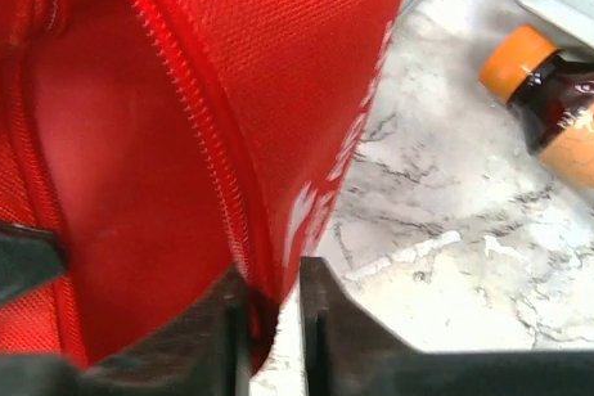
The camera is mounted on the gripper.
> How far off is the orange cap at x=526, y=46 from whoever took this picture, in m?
about 0.19 metres
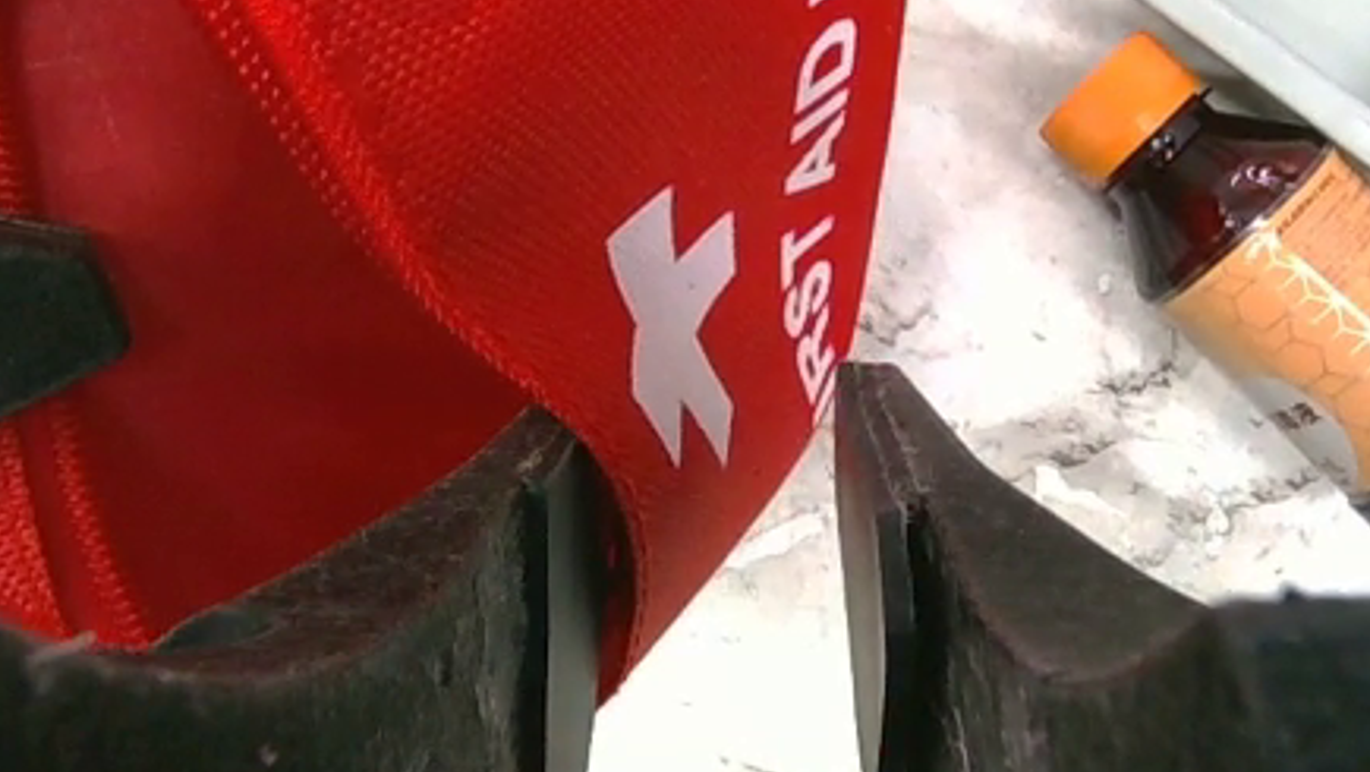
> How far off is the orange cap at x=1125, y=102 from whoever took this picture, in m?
about 0.23 metres
